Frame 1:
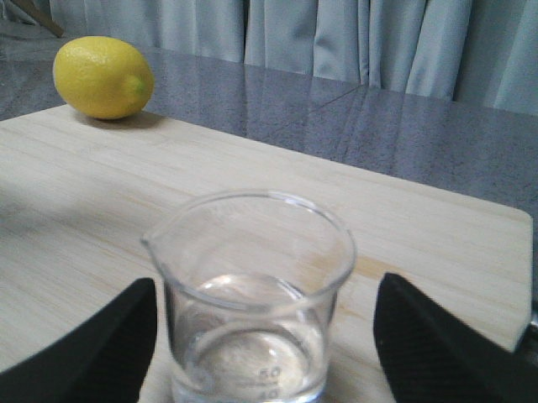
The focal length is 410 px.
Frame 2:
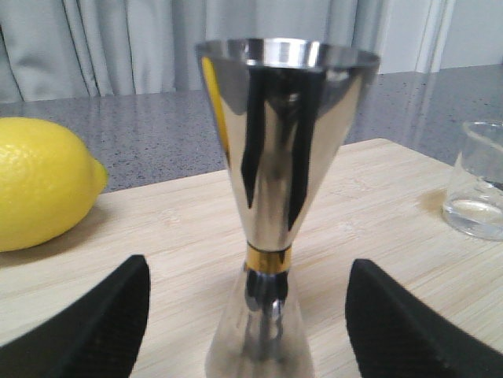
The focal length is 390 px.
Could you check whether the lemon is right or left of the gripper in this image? Left.
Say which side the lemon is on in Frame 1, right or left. Left.
